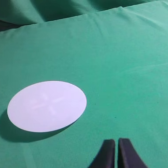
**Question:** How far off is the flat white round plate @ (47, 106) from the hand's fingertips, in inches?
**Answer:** 9.6 inches in a straight line.

